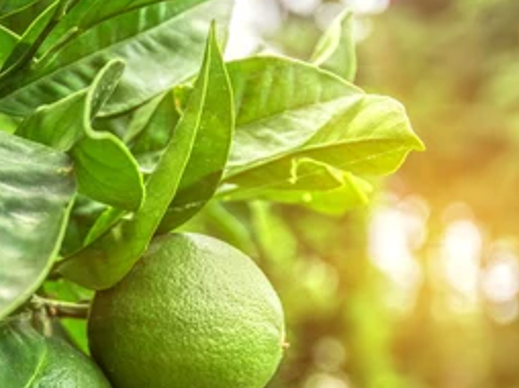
Can you tell how far the unripe citrus fruit at (x=189, y=329) is from the camera, in centimetres? Leave out the unit. 59.1
